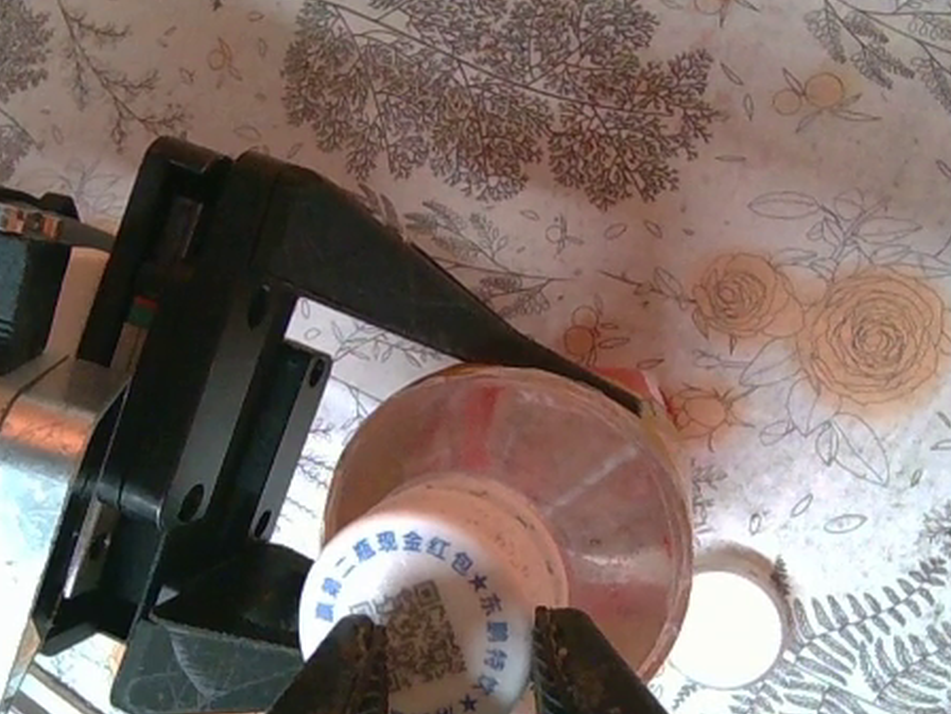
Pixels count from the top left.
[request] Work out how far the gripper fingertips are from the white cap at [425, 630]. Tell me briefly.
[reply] Around 0.2 inches to the white cap at [425, 630].
